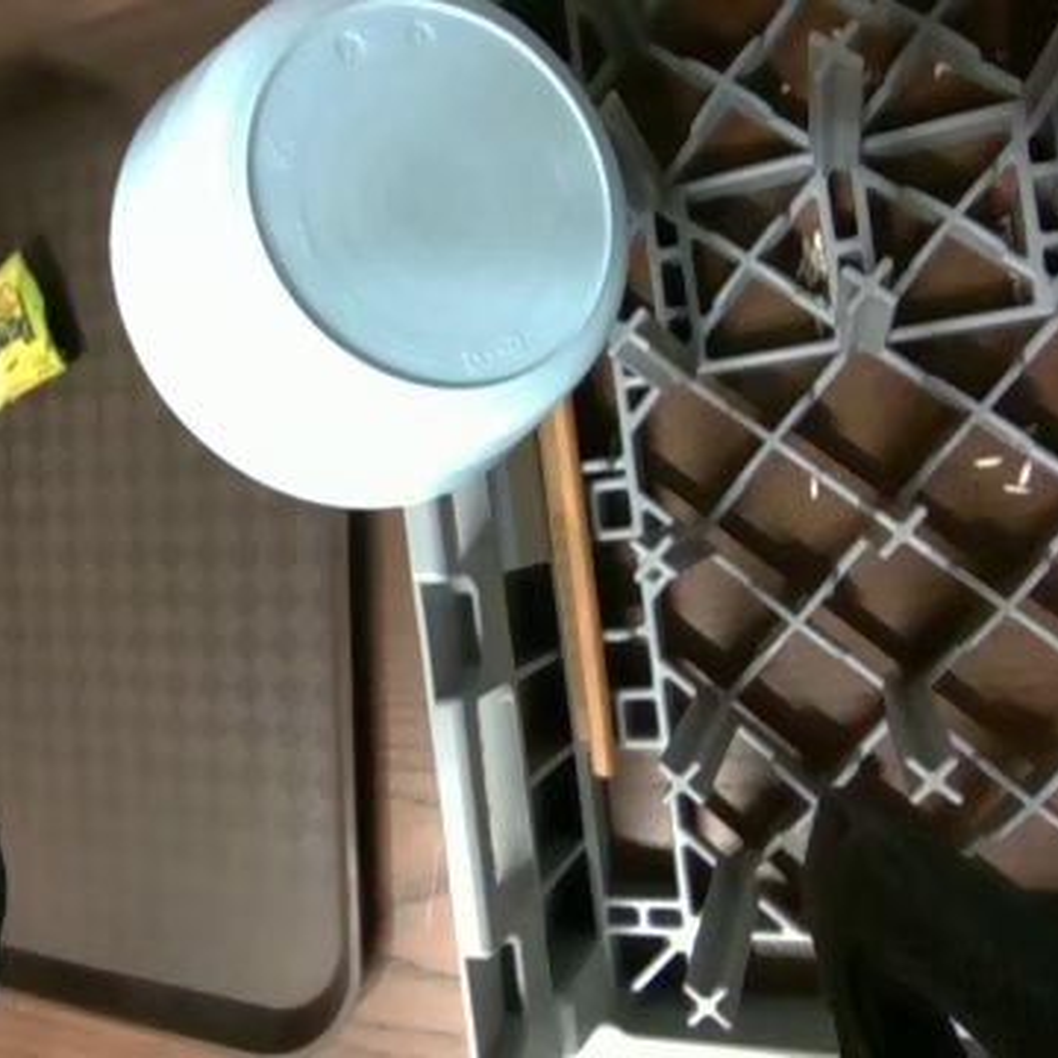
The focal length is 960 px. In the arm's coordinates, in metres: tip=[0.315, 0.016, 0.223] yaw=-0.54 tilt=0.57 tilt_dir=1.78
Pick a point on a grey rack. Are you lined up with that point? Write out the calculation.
Grey rack: pixel (553, 912)
Where the gripper would land: (699, 621)
Gap right in the image ≈ -0.035 m
Gap up in the image ≈ -0.086 m
Image right, in the arm's axes = (cos(yaw), sin(yaw)) = (cos(-0.54), sin(-0.54)) = (0.858, -0.514)
Image up, in the arm's axes = (-sin(yaw), cos(yaw)) = (0.514, 0.858)
Move = gap right × image right + gap up × image up = -0.035 × (0.858, -0.514) + (-0.086) × (0.514, 0.858) = (-0.074, -0.056) m
Goal = tip + move = (0.315, 0.016) + (-0.074, -0.056) = (0.241, -0.040) m
Length of the move = √((-0.074)² + (-0.056)²) = 0.093 m
Lined up (within 0.02 m)? 0.093 ≥ 0.02, so no
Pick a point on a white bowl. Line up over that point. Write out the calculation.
White bowl: pixel (371, 224)
Where the gripper would land: (699, 621)
Gap right in the image ≈ -0.044 m
Gap up in the image ≈ 0.091 m
Image right, in the arm's axes = (cos(yaw), sin(yaw)) = (cos(-0.54), sin(-0.54)) = (0.858, -0.514)
Image up, in the arm's axes = (-sin(yaw), cos(yaw)) = (0.514, 0.858)
Move = gap right × image right + gap up × image up = -0.044 × (0.858, -0.514) + 0.091 × (0.514, 0.858) = (0.009, 0.101) m
Goal = tip + move = (0.315, 0.016) + (0.009, 0.101) = (0.324, 0.117) m
Length of the move = √(0.009² + 0.101²) = 0.101 m
Lined up before moving (within 0.02 m)? 0.101 ≥ 0.02, so no
